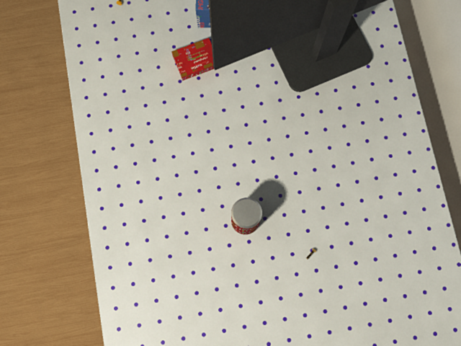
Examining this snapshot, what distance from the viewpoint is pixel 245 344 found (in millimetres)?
1322

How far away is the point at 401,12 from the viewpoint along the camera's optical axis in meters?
1.708

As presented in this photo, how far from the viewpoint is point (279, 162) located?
1.412 m

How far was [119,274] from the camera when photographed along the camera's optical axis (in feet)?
4.447

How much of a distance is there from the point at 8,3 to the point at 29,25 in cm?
12.0

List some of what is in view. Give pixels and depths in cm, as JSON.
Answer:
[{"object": "can", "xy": [245, 215], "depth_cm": 126.1}, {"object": "monitor", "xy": [286, 22], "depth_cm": 122.9}]

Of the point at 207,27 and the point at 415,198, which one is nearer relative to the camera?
the point at 415,198

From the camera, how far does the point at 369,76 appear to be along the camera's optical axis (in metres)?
1.459

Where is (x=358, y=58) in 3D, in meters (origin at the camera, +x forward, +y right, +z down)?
(1.458, 0.312, -0.280)

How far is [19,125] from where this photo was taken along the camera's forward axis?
2.072 meters

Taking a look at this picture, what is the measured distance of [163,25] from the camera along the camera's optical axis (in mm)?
1488

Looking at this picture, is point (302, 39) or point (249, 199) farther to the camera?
point (302, 39)

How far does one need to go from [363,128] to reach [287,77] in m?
0.219

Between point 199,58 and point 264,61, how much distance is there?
16.0cm

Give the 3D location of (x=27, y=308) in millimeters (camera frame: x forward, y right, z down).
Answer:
(1937, -659, 440)

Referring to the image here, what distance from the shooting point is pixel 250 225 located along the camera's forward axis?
125.7 centimetres

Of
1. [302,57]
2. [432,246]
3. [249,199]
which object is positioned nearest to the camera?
[249,199]

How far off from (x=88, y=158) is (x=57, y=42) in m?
0.889
